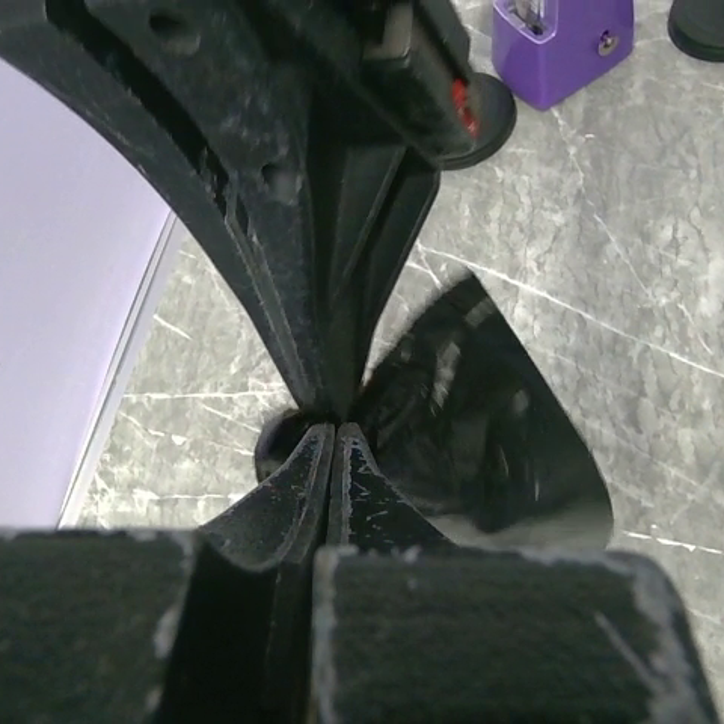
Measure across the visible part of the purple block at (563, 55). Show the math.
Real size ≈ 12.3 cm
Opposite edges: (492, 55), (628, 55)
Size in the image = 628 - 492 = 136 px
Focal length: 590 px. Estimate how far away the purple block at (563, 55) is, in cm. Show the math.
Depth = focal length · real size / size in the image = 590 · 12.3 / 136 = 53.4 cm
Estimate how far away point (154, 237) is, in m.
0.706
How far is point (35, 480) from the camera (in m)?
0.598
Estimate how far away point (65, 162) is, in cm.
58.8
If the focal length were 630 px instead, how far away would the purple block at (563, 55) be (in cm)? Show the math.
Depth = focal length · real size / size in the image = 630 · 12.3 / 136 = 57.0 cm
